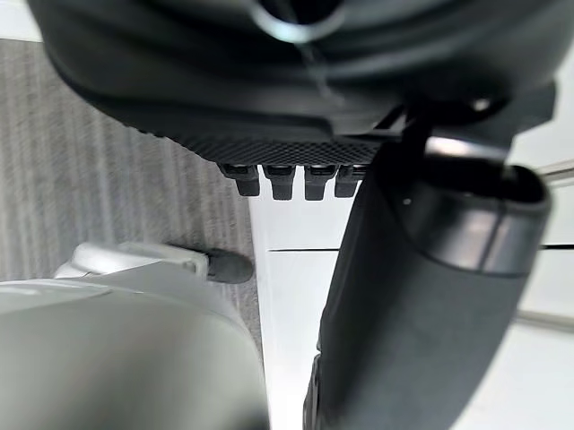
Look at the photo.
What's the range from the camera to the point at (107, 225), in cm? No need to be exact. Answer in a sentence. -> Along the camera's viewing axis, the point at (107, 225) is 54 cm out.
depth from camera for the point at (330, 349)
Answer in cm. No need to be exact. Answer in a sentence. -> The point at (330, 349) appears at a camera distance of 6 cm.
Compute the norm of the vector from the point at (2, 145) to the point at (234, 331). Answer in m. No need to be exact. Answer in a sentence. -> The point at (234, 331) lies at a distance from the point at (2, 145) of about 0.65 m.
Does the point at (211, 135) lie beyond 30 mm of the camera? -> Yes.
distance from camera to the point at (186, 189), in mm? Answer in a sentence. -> The camera sees the point at (186, 189) at a depth of 595 mm.
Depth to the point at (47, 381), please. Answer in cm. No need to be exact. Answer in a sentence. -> The camera sees the point at (47, 381) at a depth of 7 cm.
